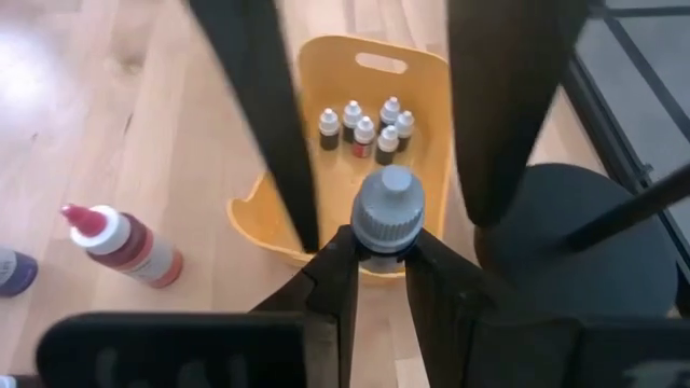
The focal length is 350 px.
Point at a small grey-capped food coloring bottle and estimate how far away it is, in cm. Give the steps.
Pixel: (386, 216)
Edge pixels: (352, 218), (424, 218)
Size in pixels = 424 − 352 = 72 px
Real size ≈ 1.8 cm
Distance = focal length × real size ÷ size in pixels = 350 × 1.8 ÷ 72 = 8.8 cm
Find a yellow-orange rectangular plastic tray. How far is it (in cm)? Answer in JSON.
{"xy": [426, 65], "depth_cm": 31.2}
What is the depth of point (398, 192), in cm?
8.0
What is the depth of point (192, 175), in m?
0.33
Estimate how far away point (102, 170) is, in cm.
33.2
